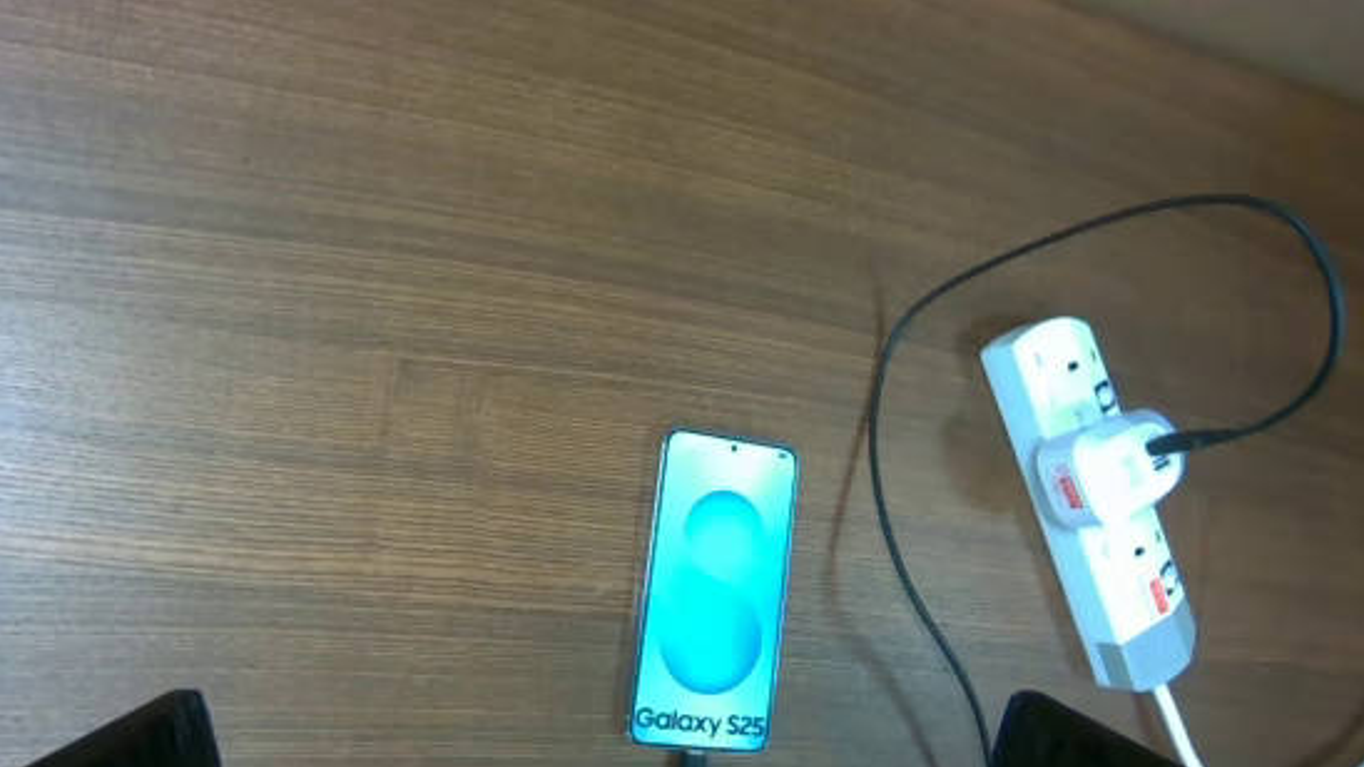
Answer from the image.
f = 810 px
Q1. Does the phone span less than 4cm in width? Return a boolean.
A1. false

Q2. Can you tell me if the white adapter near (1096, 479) is right or left of the phone in this shot?
A2. right

Q3. Picture-wise, does getting the phone to the white adapter require moving it down or up?
A3. up

